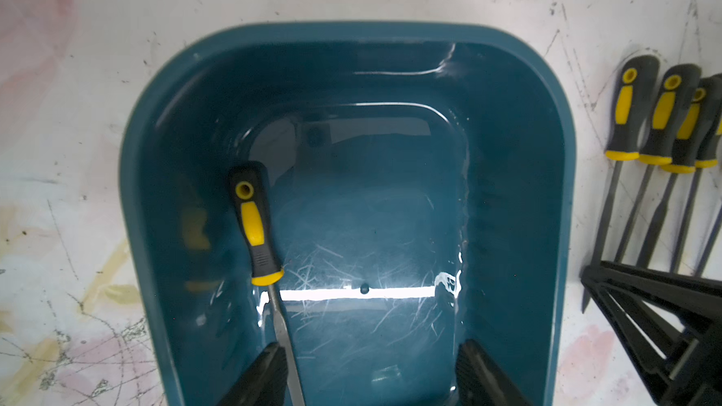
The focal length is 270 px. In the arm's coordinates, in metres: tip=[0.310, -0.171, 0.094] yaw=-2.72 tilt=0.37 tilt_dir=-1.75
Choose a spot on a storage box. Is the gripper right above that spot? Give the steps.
Storage box: pixel (561, 218)
Going straight down, the gripper lands at: (345, 267)
Error right in the image ≈ 0.085 m
Error up in the image ≈ 0.040 m
Image right, in the arm's axes = (cos(yaw), sin(yaw)) = (cos(-2.72), sin(-2.72)) = (-0.912, -0.409)
Image up, in the arm's axes = (-sin(yaw), cos(yaw)) = (0.409, -0.912)
Move = error right × image right + error up × image up = 0.085 × (-0.912, -0.409) + 0.040 × (0.409, -0.912) = (-0.061, -0.071) m
New position = tip + move = (0.310, -0.171) + (-0.061, -0.071) = (0.249, -0.242) m
Length of the move = √((-0.061)² + (-0.071)²) = 0.094 m
Lined up (within 0.02 m)? 0.094 ≥ 0.02, so no
